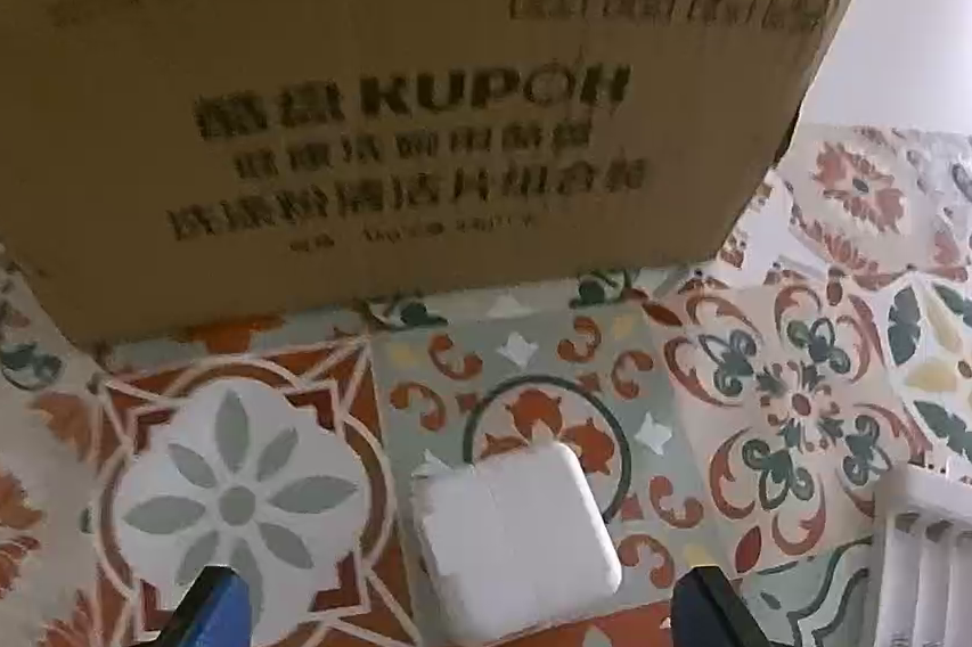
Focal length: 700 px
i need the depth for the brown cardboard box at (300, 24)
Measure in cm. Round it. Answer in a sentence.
The range from the camera to the brown cardboard box at (300, 24) is 13 cm.

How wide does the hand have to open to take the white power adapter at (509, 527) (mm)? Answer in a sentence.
Edge to edge, the white power adapter at (509, 527) spans 44 mm.

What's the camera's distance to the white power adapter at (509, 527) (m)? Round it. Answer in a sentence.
Along the camera's viewing axis, the white power adapter at (509, 527) is 0.17 m out.

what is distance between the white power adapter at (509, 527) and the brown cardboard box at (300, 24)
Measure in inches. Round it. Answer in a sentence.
The direct distance between the white power adapter at (509, 527) and the brown cardboard box at (300, 24) works out to 5 in.

